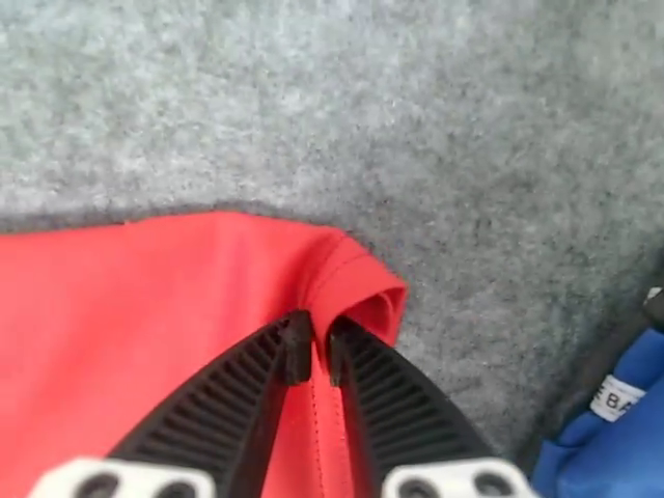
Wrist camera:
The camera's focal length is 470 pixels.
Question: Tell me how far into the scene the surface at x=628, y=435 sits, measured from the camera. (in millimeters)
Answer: Its depth is about 111 mm.

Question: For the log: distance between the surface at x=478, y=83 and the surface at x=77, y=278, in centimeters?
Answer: About 11.5 cm, straight-line.

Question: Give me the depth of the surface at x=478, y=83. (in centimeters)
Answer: Approximately 11.9 cm.

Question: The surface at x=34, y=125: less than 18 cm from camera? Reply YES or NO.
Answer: YES

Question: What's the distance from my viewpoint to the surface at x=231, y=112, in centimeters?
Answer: The camera is 12.1 cm from the surface at x=231, y=112.

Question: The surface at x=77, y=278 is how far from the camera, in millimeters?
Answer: About 122 mm from the camera.

